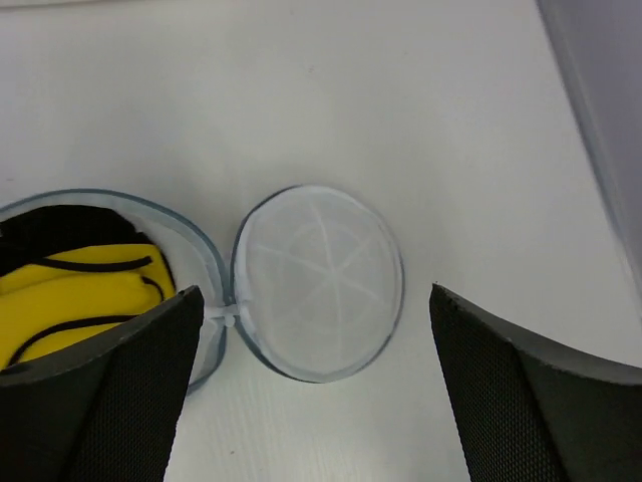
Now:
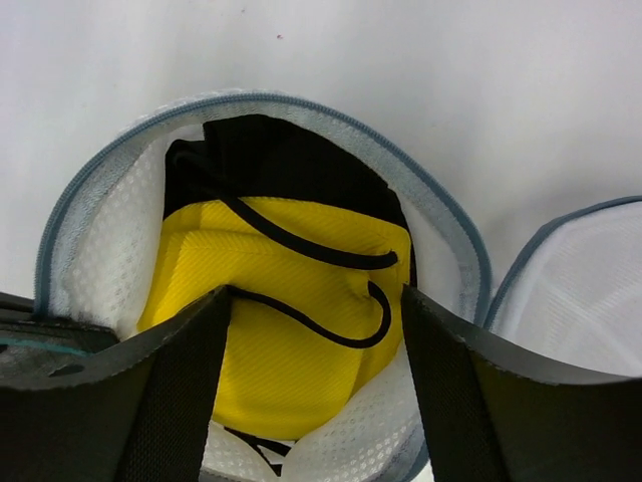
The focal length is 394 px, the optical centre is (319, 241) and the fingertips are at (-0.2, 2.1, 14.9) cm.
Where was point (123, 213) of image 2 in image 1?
out of view
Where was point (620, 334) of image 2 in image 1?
[302, 254]
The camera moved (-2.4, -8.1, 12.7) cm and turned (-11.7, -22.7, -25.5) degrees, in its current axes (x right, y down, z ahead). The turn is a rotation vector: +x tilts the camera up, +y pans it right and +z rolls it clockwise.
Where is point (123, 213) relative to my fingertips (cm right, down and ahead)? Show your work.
Same point in image 1: out of view, so can't triangulate
Depth by eye ≈ 13.5 cm
Right of the camera = (x - centre x) × depth / focal length = (123 - 319) × 13.5 / 394 = -6.7 cm
Down from the camera = (y - centre y) × depth / focal length = (213 - 241) × 13.5 / 394 = -1.0 cm
Offset = (right, down, depth) - fingertips = (-6.7, -1.0, 13.5) - (-0.2, 2.1, 14.9) = (-6.5, -3.1, -1.4) cm
Between the fingers? no
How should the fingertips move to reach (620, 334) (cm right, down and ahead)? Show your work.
Same point in image 1: (302, 254)
Lens distortion: small
With the camera's turn undone = (302, 254) rotated by (11.7, 22.7, 25.5) degrees = (475, 200)
Parallax in x = 475 - 620 = -145 px
Pixels from centre = 475 - 319 = 156 px
Depth = (focal length × move right - pixels from centre × move ahead) / parallax = (394 × (-2.4) - 156 × 12.7) / (-145) = (-945.6 - 1981.2) / (-145) = -2926.8 / (-145) = 20.2 cm
Right of the camera ≈ 15.7 cm
Down from the camera ≈ 4.8 cm
Offset = (right, down, depth) - fingertips = (15.7, 4.8, 20.2) - (-0.2, 2.1, 14.9) = (15.9, 2.7, 5.3) cm
Between the fingers? no
